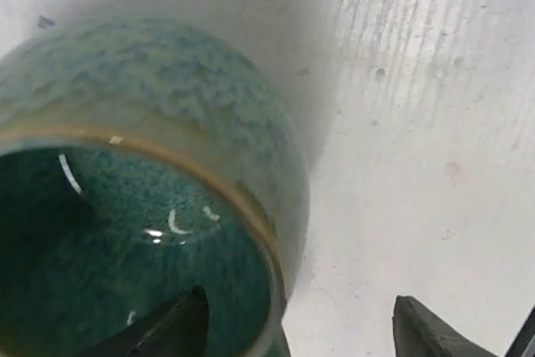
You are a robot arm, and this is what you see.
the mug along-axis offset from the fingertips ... 67 millimeters
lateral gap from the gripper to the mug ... left 70 millimeters
